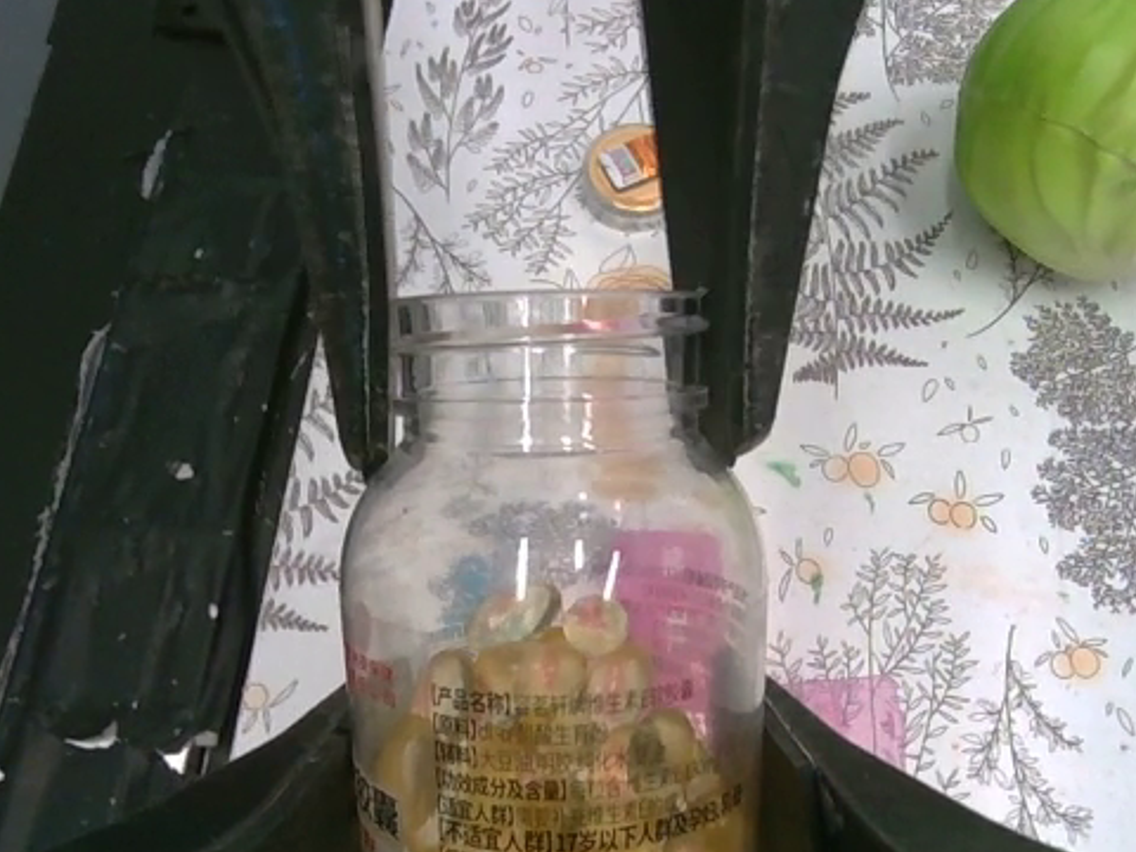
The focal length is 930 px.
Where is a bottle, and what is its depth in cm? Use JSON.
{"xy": [554, 581], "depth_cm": 9.6}
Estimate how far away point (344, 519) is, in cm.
31.2
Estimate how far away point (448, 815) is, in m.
0.10
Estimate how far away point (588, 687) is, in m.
0.10
